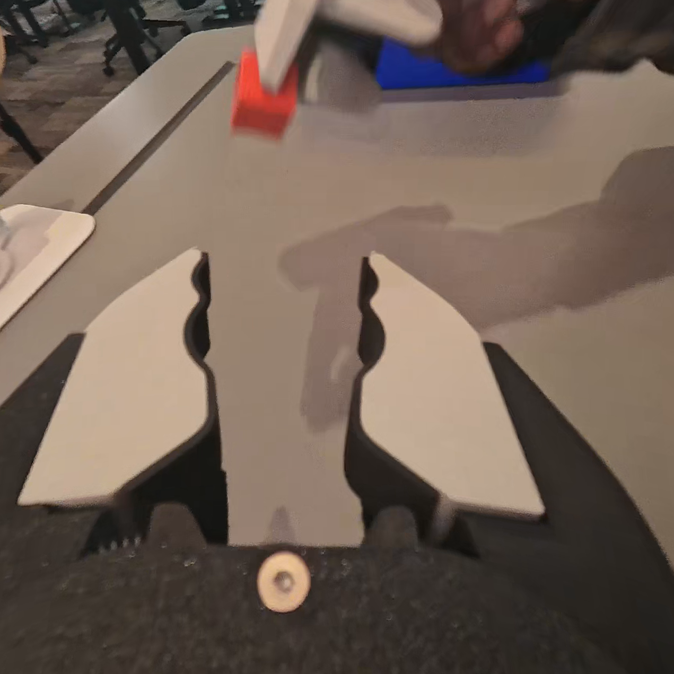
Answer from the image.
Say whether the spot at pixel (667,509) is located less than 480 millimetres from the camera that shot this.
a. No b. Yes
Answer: b
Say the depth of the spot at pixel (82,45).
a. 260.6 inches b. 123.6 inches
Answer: b
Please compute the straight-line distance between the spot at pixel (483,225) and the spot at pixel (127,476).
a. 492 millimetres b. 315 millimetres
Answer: b
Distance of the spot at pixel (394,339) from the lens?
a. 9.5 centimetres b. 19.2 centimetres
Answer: a
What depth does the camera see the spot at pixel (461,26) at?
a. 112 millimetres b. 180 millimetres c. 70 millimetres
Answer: b
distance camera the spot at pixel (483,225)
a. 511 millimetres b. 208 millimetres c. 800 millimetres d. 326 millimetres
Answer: d
